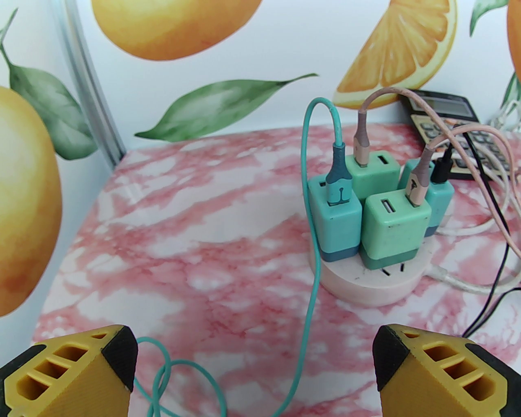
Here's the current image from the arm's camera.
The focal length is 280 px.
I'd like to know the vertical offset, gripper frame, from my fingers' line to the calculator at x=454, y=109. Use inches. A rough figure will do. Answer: 3 up
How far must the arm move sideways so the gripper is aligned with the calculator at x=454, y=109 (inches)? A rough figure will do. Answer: 13 right
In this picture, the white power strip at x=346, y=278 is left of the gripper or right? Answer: right
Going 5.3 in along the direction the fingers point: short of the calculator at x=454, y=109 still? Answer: Yes
